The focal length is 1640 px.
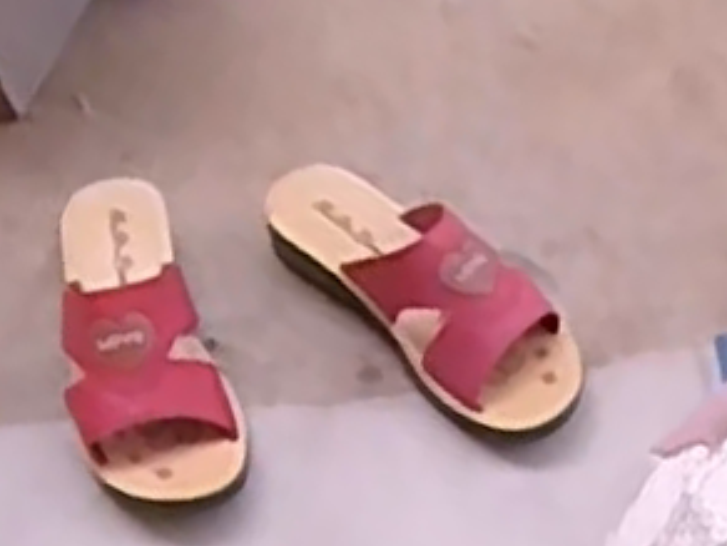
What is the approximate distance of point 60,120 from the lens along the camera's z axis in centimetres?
106.4

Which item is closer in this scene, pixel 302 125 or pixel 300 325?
pixel 300 325

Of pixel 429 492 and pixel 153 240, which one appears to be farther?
pixel 153 240

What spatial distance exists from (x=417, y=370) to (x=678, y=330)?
6.02 inches

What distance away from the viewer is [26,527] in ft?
2.881

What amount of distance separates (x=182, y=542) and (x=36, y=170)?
0.931 ft

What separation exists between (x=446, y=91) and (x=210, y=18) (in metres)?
0.180

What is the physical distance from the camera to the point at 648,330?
92.9 centimetres

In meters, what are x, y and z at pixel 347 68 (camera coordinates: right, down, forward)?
(-0.010, -0.134, 1.083)

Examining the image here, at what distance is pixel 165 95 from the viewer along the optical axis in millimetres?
1086

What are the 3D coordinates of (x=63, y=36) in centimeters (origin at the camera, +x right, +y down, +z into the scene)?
(-20.1, -15.9, 111.2)

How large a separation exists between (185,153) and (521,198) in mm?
215

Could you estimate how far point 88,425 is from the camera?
86.9 cm

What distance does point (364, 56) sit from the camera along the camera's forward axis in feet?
3.579

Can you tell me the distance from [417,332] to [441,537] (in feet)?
0.375

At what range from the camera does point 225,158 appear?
1.040m

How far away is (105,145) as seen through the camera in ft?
3.449

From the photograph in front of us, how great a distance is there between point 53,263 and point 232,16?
245 mm

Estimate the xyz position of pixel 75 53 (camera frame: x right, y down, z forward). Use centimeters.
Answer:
(-19.3, -14.7, 111.5)

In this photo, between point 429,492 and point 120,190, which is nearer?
point 429,492

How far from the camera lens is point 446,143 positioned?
40.86 inches
